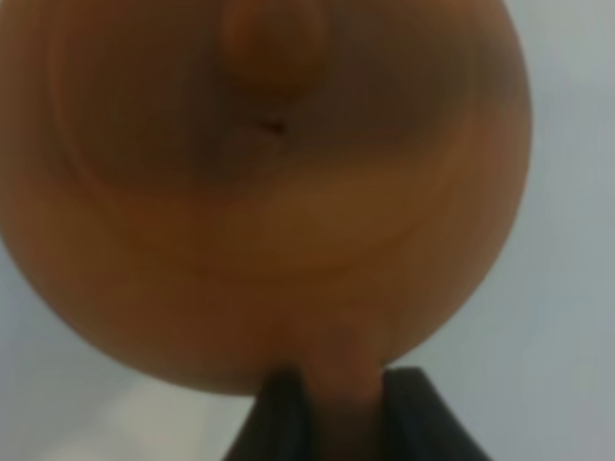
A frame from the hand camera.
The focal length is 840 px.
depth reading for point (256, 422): 0.101 m
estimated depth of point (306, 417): 0.102 m
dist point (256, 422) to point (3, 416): 0.159 m
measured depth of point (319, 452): 0.105 m
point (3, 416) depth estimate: 0.237 m
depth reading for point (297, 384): 0.111 m
